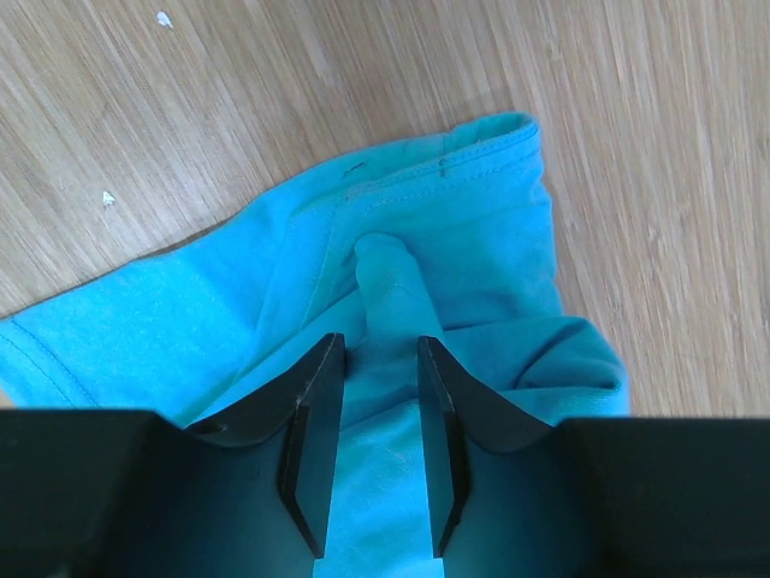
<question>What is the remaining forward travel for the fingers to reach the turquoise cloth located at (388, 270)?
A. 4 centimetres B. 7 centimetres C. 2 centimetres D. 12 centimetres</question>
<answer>C</answer>
